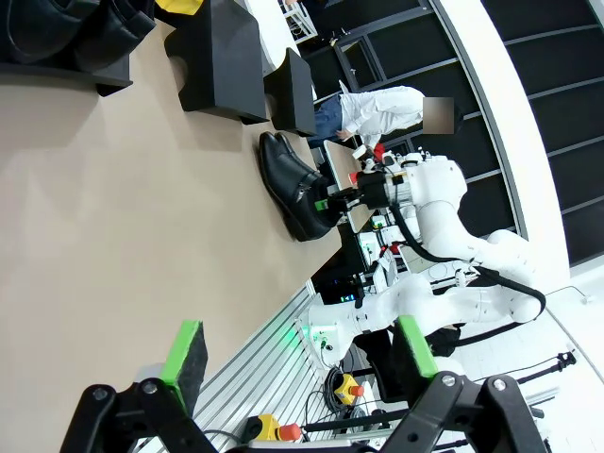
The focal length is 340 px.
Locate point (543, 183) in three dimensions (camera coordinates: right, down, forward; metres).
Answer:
(2.967, -0.590, 3.440)

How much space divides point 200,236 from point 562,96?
4598 mm

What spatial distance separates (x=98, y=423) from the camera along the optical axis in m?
0.076

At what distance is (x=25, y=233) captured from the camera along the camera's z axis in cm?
23.8

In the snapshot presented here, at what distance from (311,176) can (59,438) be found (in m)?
0.699

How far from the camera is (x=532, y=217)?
355.4 centimetres

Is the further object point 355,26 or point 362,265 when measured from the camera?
point 355,26

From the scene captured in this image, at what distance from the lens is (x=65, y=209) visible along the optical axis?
28.6 centimetres

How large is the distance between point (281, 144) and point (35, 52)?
0.634 metres

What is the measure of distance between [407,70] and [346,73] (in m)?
0.871

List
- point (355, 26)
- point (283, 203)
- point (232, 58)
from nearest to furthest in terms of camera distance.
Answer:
point (232, 58)
point (283, 203)
point (355, 26)

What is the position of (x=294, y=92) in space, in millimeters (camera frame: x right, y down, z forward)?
(-18, -390, 904)

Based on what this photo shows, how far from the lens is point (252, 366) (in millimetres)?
739

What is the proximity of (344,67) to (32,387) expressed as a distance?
501.6 cm

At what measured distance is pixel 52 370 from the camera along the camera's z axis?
0.735ft

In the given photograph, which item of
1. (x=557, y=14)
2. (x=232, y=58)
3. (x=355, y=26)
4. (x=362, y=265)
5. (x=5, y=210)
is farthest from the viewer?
(x=355, y=26)

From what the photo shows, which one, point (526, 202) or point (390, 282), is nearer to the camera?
point (390, 282)

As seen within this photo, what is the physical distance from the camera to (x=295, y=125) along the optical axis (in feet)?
2.992

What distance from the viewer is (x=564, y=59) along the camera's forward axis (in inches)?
117.15

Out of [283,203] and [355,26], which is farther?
[355,26]

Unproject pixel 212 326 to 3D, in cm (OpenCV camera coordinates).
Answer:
(-12.4, 13.2, 45.5)

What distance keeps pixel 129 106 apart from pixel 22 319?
0.317 meters

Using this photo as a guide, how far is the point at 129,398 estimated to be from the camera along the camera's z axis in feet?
0.303
